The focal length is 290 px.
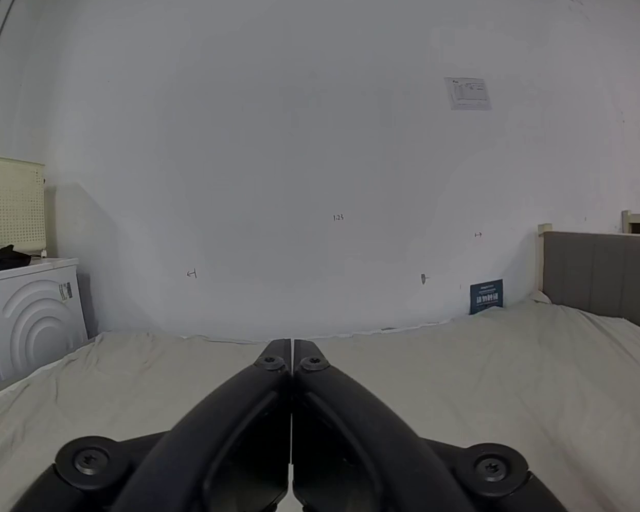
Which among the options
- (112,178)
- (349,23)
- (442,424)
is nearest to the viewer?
(442,424)

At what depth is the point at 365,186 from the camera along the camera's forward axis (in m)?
1.15

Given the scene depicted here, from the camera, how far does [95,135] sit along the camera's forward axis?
43.75 inches

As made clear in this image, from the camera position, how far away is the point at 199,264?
1185 millimetres

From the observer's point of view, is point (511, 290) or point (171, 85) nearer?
point (171, 85)

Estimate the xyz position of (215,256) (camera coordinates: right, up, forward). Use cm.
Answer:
(-43.7, -0.7, 118.0)

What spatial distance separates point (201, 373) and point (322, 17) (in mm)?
1523

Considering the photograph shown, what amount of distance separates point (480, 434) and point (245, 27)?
166.4 centimetres

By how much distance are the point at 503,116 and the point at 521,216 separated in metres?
0.48

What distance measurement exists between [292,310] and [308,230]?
0.34 meters

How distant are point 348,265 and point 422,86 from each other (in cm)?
84.5

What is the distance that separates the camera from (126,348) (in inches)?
36.85

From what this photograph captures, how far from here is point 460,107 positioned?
1104 mm

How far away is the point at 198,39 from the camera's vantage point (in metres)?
1.05

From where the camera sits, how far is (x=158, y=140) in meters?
1.12

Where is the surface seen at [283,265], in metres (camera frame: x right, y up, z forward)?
(-0.146, -0.039, 1.182)

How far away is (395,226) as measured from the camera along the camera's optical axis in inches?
45.90

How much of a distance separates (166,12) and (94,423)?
1.78 metres

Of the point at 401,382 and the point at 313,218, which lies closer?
the point at 401,382

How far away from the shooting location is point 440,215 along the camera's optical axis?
116.2 cm

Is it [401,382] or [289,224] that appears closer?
[401,382]

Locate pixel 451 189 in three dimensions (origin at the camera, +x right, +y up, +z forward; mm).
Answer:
(565, 265, 1149)

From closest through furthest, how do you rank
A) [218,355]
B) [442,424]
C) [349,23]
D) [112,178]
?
[442,424], [218,355], [349,23], [112,178]
